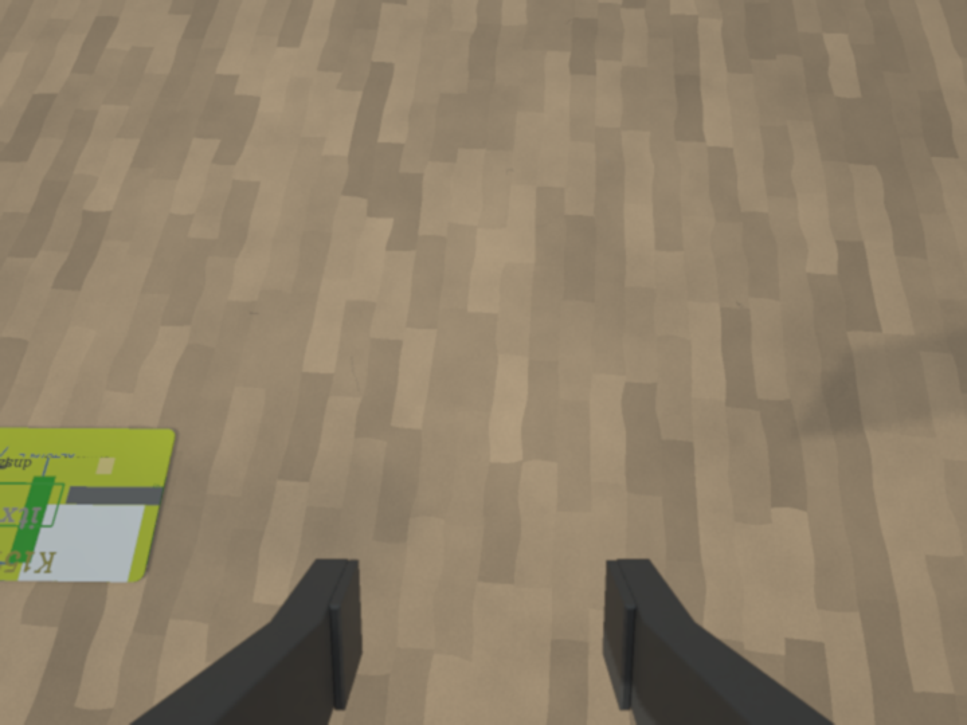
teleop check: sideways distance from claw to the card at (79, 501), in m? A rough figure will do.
Left: 0.14 meters
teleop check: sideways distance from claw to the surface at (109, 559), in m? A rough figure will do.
Left: 0.13 meters
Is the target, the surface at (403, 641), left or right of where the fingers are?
Left
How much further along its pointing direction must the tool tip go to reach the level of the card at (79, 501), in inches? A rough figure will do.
3 inches
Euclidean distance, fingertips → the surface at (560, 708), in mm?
86 millimeters
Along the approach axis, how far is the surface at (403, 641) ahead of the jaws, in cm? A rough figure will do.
6 centimeters
